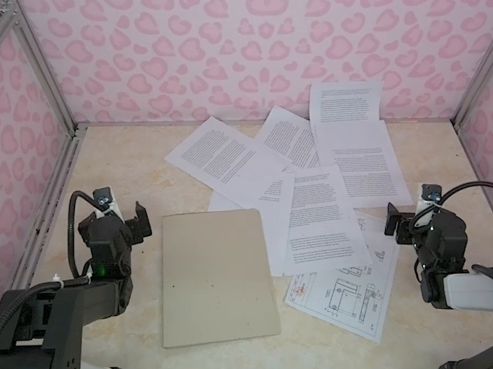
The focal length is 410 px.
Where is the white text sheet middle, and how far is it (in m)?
(281, 123), 1.234 m
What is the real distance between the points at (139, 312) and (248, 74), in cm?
66.8
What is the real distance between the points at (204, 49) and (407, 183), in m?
0.65
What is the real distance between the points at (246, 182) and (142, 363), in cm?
49.5
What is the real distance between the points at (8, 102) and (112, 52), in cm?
28.1
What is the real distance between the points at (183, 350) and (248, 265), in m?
0.22
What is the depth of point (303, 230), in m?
0.99
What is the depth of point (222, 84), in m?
1.16
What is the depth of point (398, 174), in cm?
111.2
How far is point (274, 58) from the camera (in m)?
1.09
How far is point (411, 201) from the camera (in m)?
1.05
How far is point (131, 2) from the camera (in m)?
0.97
